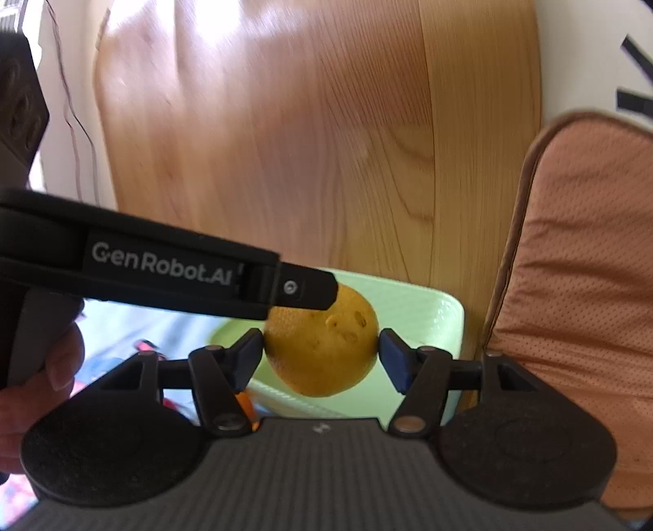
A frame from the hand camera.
Please determine whether the point at 164,340 is closer to the camera than the point at 369,26.

No

Please determine whether the point at 557,246 is closer to the camera than the point at 450,277.

Yes

Please determine whether the point at 568,310 is closer to the camera than the point at 358,346.

No

